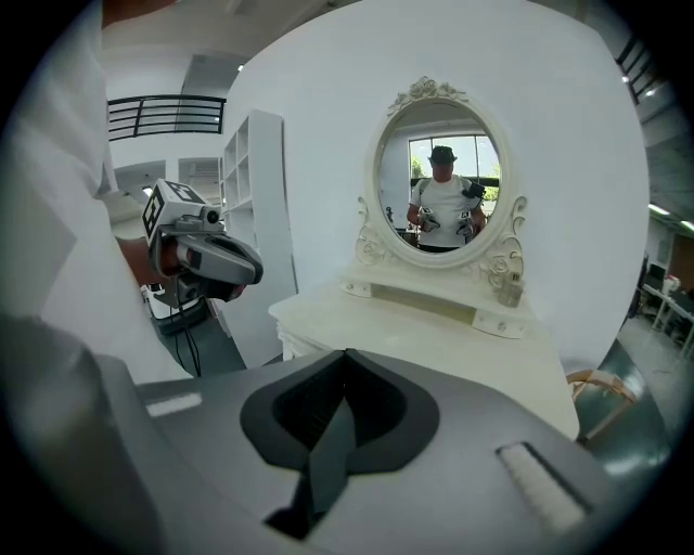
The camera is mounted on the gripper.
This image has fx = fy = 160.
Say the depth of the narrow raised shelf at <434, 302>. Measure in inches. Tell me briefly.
Around 24.3 inches.

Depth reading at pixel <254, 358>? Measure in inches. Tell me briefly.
Maybe 45.8 inches.

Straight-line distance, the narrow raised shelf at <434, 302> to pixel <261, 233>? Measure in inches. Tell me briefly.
Roughly 44.4 inches in a straight line.

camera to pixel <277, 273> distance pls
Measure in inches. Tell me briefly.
48.1 inches from the camera.

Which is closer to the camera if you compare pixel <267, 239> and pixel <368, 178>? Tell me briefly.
Pixel <368, 178>, by the look of it.

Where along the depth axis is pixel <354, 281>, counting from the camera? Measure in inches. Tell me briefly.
Approximately 28.1 inches.

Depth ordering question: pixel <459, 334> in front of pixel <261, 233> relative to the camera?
Yes.

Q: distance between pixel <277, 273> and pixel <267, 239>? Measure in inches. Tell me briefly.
Approximately 10.9 inches.

